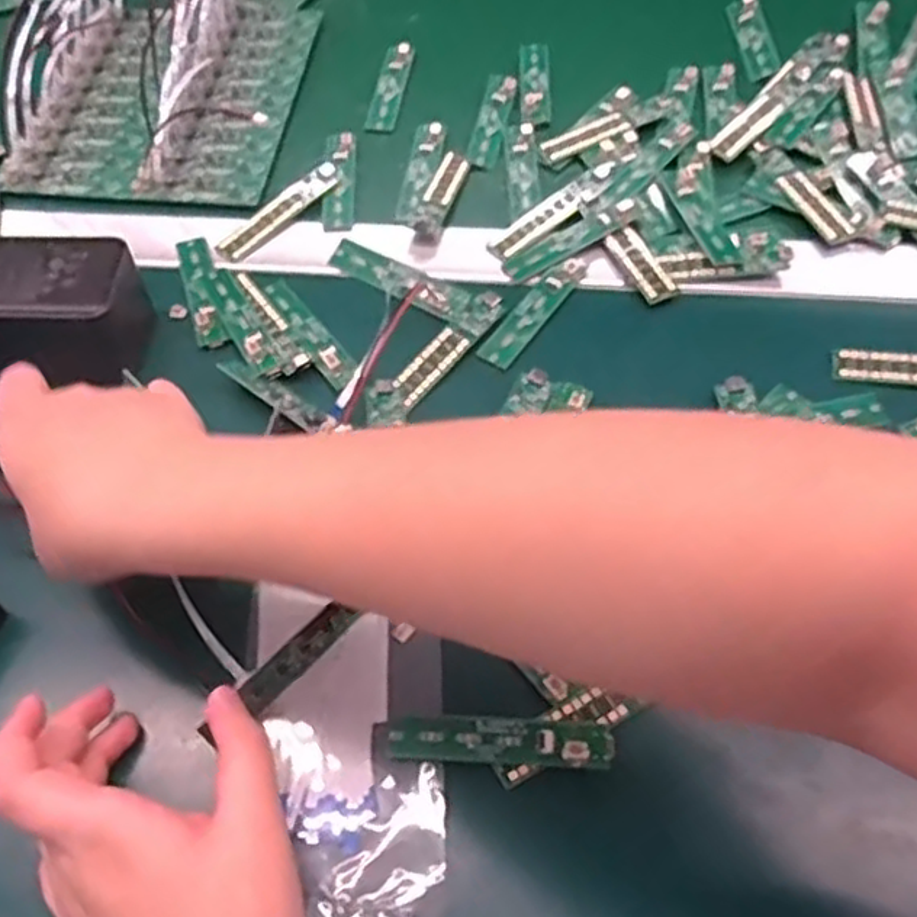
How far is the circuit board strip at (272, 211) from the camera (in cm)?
49.9
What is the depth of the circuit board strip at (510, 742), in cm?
33.7
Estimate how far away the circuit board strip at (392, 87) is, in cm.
55.7
